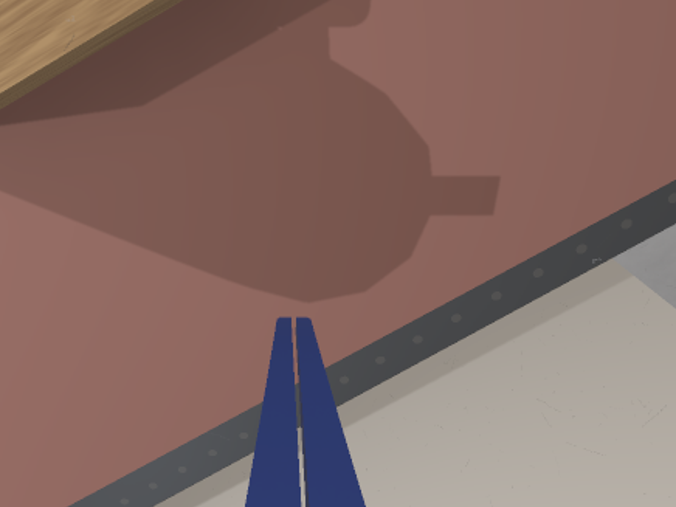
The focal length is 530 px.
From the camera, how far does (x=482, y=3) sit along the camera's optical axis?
177 millimetres

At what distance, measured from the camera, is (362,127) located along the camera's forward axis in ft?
0.63

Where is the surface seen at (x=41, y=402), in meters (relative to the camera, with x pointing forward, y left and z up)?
(0.231, 0.136, -0.068)

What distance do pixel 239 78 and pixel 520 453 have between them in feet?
1.60

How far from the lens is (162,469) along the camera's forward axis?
0.26 m

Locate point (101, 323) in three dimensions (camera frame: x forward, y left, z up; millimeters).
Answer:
(216, 101, -30)

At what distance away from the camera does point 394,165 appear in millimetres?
199

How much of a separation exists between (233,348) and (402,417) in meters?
0.47

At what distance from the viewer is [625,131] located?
0.20 m

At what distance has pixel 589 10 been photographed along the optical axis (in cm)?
18.2

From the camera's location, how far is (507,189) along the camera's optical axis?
20.9 centimetres

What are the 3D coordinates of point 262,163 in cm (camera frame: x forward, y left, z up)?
(19.3, 2.8, 3.3)

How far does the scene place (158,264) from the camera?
207 millimetres

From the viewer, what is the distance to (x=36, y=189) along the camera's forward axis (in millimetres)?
187
